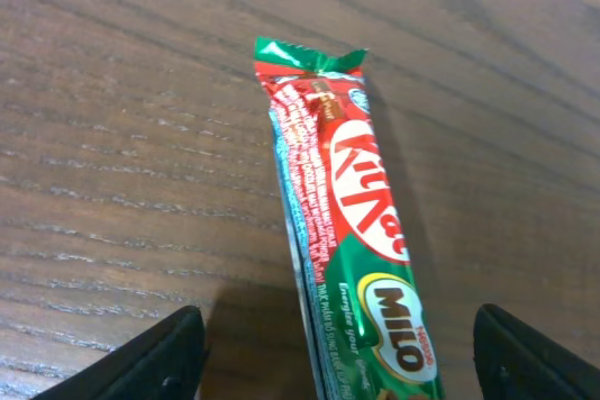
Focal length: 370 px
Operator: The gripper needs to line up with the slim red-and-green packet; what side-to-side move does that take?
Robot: About 9 mm right, I think.
